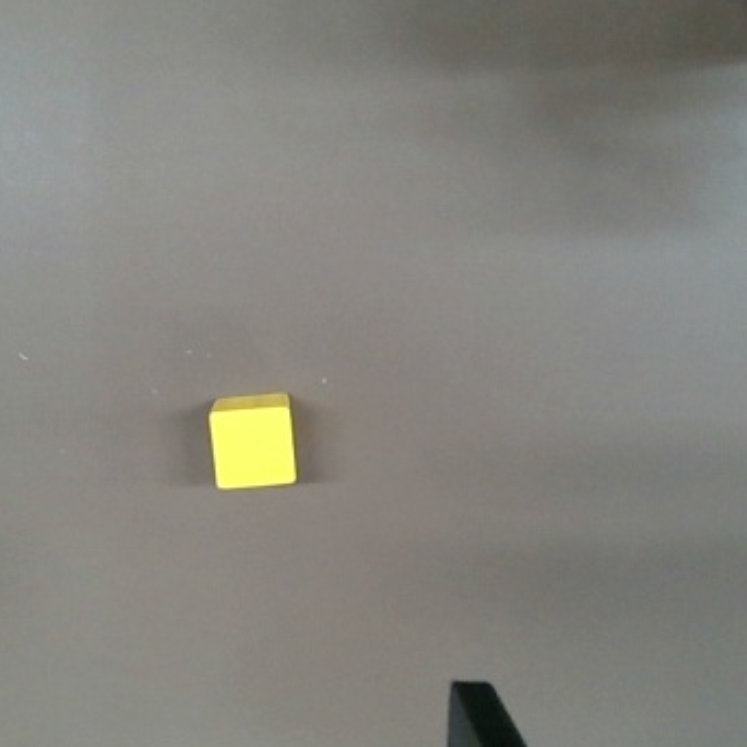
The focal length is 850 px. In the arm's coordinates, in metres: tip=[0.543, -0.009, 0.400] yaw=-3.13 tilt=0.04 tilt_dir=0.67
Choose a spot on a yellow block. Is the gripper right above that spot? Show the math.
Yellow block: pixel (251, 425)
Spot straight below the gripper: (258, 413)
Error right in the image ≈ -0.004 m
Error up in the image ≈ -0.008 m
Image right, in the arm's axes = (cos(yaw), sin(yaw)) = (cos(-3.13), sin(-3.13)) = (-1.000, -0.012)
Image up, in the arm's axes = (-sin(yaw), cos(yaw)) = (0.012, -1.000)
Move = error right * image right + error up * image up = -0.004 * (-1.000, -0.012) + (-0.008) * (0.012, -1.000) = (0.004, 0.008) m
Goal = tip + move = (0.543, -0.009) + (0.004, 0.008) = (0.547, -0.001) m
Distance to move = sqrt(0.004^2 + 0.008^2) = 0.009 m
Lined up (within 0.02 m)? 0.009 < 0.02, so yes
